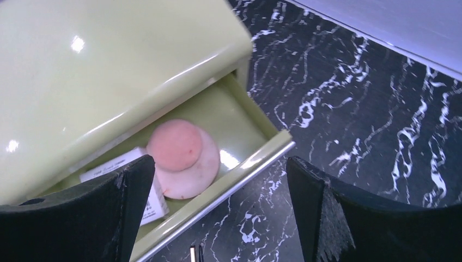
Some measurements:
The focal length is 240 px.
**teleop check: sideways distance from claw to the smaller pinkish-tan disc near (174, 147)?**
Left by 5.4 centimeters

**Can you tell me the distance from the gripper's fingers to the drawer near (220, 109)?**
15.1 centimeters

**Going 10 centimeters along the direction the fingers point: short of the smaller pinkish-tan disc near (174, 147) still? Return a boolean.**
False

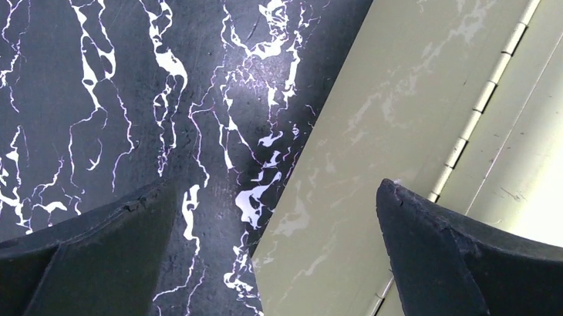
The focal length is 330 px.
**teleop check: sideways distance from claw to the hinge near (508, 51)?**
Right by 9.1 centimeters

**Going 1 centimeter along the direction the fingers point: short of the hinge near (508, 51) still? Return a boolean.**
True

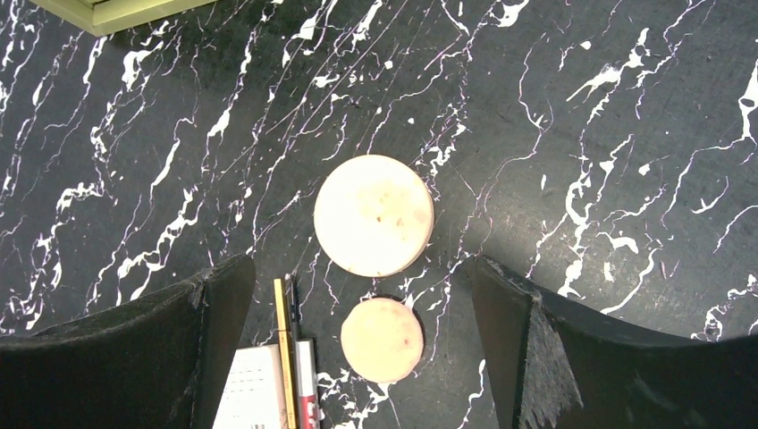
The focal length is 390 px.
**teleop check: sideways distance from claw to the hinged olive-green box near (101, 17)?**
Left by 24.0 centimeters

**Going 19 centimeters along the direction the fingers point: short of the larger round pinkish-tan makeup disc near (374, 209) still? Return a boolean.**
False

